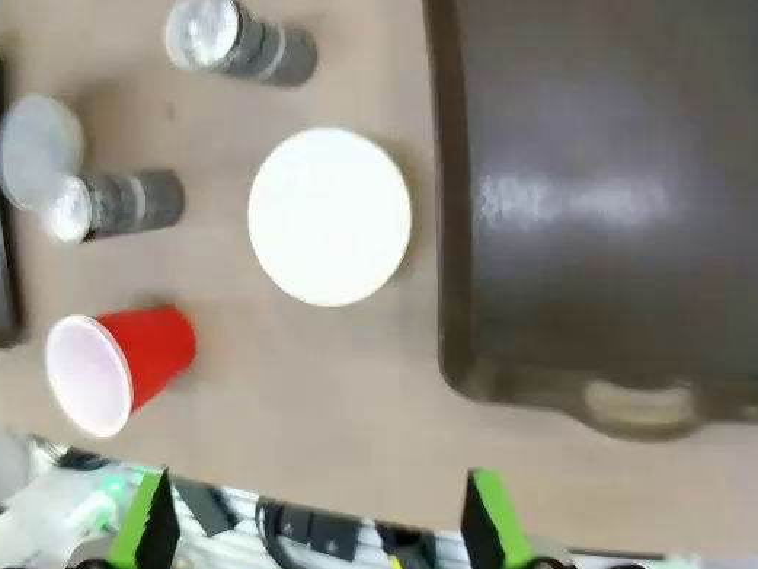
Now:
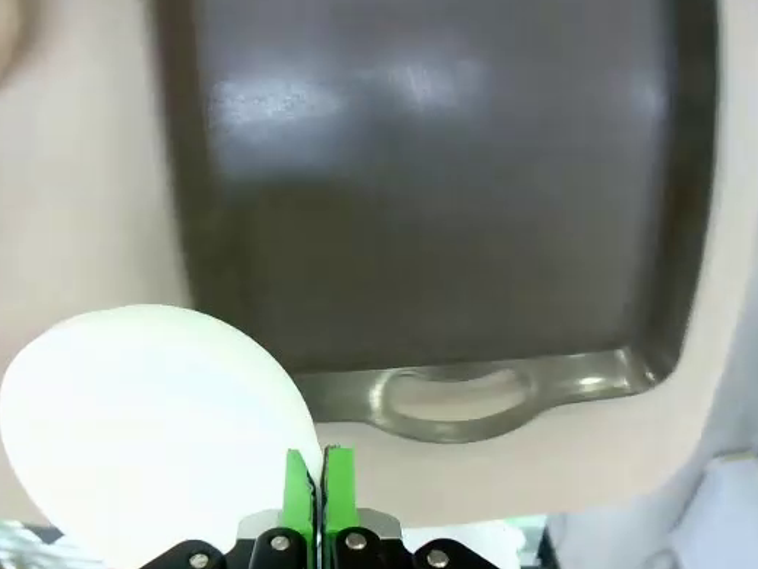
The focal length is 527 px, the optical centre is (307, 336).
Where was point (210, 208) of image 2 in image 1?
[466, 213]
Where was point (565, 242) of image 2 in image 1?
[731, 277]
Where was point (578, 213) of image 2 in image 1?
[741, 253]
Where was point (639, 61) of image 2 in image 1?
out of view
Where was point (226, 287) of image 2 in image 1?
[467, 280]
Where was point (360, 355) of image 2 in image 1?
[564, 357]
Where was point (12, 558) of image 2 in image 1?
hidden
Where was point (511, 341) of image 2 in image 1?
[685, 362]
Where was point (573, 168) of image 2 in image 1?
[738, 215]
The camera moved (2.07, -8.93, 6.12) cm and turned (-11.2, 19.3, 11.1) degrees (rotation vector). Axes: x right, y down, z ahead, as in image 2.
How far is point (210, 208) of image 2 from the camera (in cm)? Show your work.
In image 1: (466, 213)
Lens distortion: too large to triangulate
Depth by eye ≈ 26.4 cm
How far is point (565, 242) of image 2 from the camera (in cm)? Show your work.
In image 1: (731, 277)
Lens distortion: too large to triangulate
Depth by eye ≈ 26.4 cm
